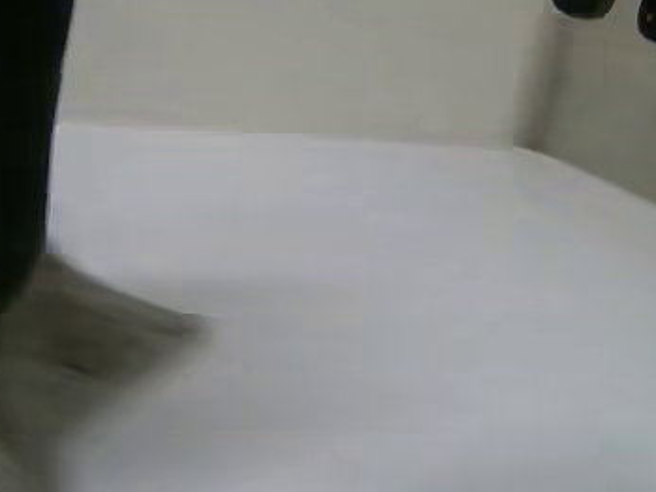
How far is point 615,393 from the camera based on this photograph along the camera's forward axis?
1.169ft

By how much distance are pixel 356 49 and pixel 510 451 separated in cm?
53.9

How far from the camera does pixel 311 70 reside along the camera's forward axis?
2.429 feet

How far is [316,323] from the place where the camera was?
377mm

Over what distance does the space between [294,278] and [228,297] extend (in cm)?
4.7

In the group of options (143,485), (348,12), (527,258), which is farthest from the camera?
(348,12)

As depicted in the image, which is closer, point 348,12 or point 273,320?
point 273,320

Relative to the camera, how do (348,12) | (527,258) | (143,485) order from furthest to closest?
(348,12)
(527,258)
(143,485)

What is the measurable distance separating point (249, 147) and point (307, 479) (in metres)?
0.457

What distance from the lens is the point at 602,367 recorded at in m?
0.380

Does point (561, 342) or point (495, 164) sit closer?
point (561, 342)

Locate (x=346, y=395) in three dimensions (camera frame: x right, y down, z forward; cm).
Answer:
(0.8, 6.3, 31.8)

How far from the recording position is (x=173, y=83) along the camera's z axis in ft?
2.238

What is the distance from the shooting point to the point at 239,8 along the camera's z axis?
679 mm

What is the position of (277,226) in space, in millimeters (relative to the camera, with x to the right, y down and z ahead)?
(-34, -13, 499)

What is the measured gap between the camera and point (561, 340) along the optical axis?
0.402 meters

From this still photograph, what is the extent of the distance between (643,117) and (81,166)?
554 millimetres

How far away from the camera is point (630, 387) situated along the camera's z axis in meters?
0.363

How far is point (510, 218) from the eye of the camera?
0.607 metres

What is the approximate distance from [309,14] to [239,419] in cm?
51.4

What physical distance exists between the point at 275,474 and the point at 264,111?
518 millimetres

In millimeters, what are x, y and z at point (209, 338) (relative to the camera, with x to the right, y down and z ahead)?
(-54, 43, 346)
